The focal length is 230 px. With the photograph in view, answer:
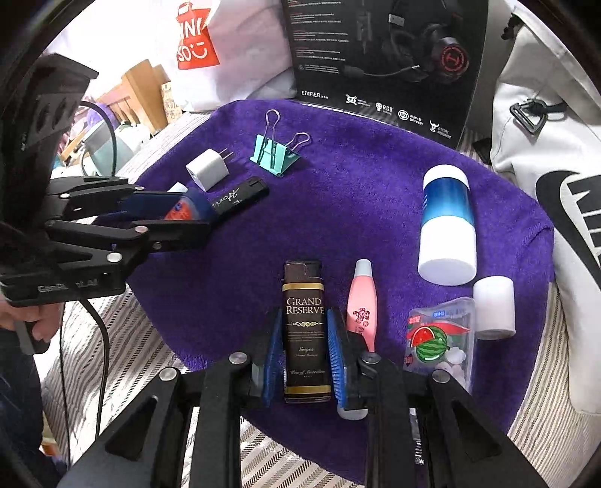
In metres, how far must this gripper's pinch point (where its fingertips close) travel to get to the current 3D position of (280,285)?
0.027

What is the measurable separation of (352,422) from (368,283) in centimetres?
7.8

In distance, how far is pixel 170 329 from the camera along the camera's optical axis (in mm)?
120

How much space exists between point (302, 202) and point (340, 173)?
42mm

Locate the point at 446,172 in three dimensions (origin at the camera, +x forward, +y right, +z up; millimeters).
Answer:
(126, 93, 54)

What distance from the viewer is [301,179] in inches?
7.09

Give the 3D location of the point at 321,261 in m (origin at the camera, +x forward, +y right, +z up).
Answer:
(0.145, 0.010, -0.004)

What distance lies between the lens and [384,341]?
117 mm

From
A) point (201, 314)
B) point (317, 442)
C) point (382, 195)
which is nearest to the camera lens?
point (317, 442)

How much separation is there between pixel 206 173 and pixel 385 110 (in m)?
0.195

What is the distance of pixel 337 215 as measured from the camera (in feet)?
0.521

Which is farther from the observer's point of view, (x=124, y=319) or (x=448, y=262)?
(x=124, y=319)

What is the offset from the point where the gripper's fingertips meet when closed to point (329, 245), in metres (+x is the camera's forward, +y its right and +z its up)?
(0.020, 0.015, 0.043)

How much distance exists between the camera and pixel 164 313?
0.424 feet

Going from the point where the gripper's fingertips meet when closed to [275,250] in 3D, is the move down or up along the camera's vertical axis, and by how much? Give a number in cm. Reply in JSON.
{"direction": "up", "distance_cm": 3.9}

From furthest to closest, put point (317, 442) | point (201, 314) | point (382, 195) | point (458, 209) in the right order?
point (382, 195)
point (201, 314)
point (458, 209)
point (317, 442)

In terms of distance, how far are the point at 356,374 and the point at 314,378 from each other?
0.039 meters

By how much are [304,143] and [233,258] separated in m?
0.125

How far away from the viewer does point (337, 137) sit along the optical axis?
0.183 metres

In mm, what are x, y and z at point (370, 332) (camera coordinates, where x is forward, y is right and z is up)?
(109, 33, -39)

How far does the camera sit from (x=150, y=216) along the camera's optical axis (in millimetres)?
143

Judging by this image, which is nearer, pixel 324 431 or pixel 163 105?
pixel 324 431

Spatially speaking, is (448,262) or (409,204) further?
(409,204)

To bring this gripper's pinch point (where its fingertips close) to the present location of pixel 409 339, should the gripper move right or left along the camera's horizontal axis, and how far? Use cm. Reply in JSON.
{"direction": "right", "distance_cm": 5.1}

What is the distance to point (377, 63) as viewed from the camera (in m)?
0.161

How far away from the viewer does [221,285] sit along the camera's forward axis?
14.7 cm

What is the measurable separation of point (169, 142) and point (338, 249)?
1.006 ft
